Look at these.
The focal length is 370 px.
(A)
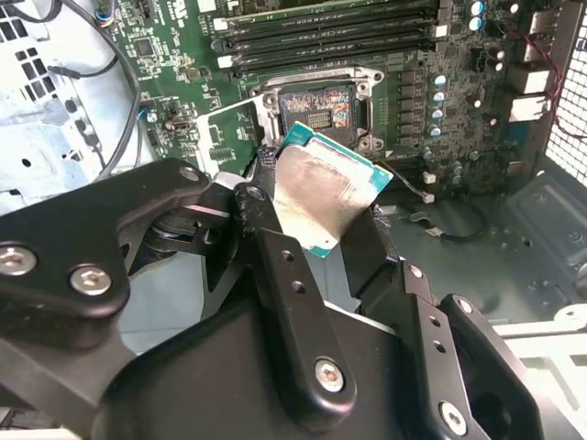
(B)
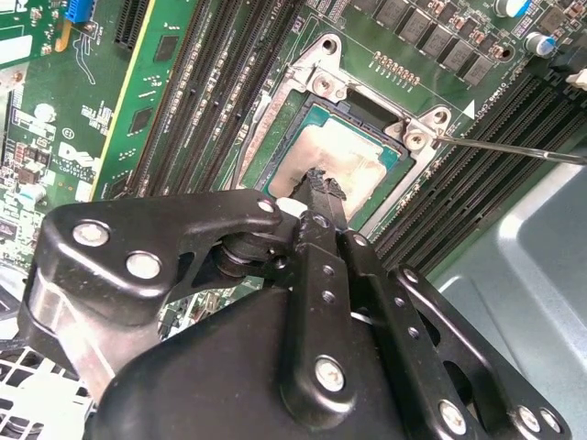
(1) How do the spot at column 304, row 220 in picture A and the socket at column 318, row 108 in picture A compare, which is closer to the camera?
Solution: spot at column 304, row 220 in picture A
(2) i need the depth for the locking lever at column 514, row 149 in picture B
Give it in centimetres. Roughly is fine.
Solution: 12
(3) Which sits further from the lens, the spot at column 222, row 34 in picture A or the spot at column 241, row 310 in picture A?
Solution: spot at column 222, row 34 in picture A
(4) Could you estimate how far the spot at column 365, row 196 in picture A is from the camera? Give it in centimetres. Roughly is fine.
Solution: 15
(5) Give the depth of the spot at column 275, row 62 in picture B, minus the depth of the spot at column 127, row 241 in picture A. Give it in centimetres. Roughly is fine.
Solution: 6
